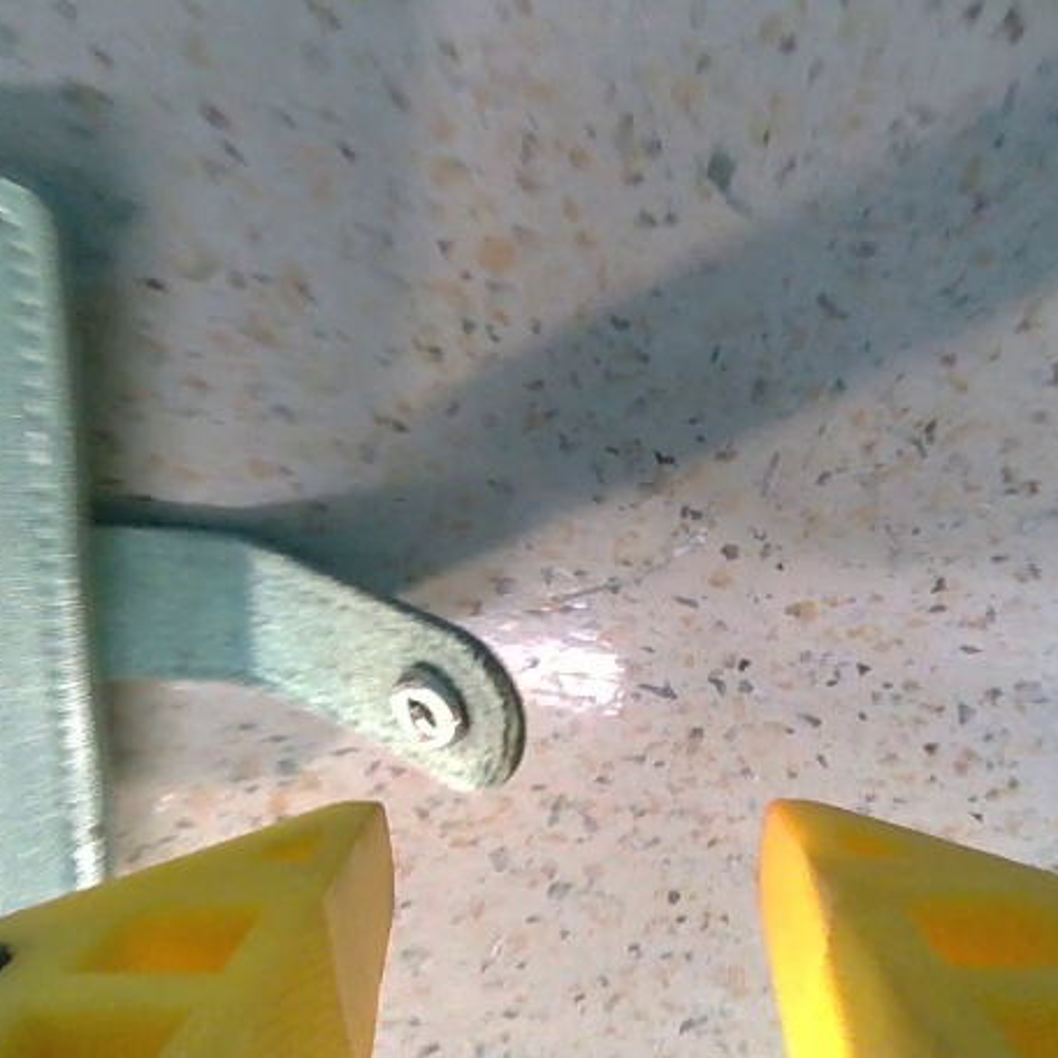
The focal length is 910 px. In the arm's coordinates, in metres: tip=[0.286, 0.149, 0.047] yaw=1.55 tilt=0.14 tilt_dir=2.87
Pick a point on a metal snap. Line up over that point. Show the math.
Metal snap: at (425, 706)
Spot straight below the gripper: (565, 679)
Gap right in the picture ≈ -0.019 m
Gap up in the picture ≈ -0.001 m
Picture right, in the arm's axes = (cos(yaw), sin(yaw)) = (cos(1.55), sin(1.55)) = (0.021, 1.000)
Picture up, in the arm's axes = (-sin(yaw), cos(yaw)) = (-1.000, 0.021)
Move = gap right × picture right + gap up × picture up = -0.019 × (0.021, 1.000) + (-0.001) × (-1.000, 0.021) = (0.001, -0.019) m
New position = tip + move = (0.286, 0.149) + (0.001, -0.019) = (0.287, 0.130) m
Distance to move = √(0.001² + (-0.019)²) = 0.019 m
Lined up before the move (within 0.02 m)? 0.019 < 0.02, so yes
